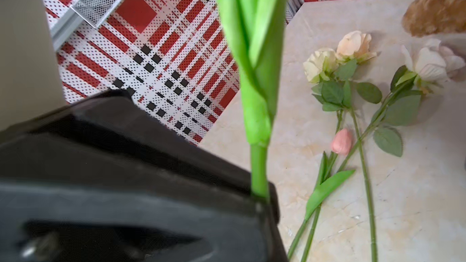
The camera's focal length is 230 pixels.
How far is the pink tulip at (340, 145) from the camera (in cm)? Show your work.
Actual size ≈ 4.3 cm
Edge pixels: (337, 153), (348, 131)
Size in pixels = √((348 − 337)² + (153 − 131)²) = 25 px
Distance = focal length × actual size / size in pixels = 230 × 4.3 / 25 = 39.6 cm
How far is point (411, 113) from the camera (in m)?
0.36
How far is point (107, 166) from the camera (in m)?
0.06
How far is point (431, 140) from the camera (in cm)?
34.6
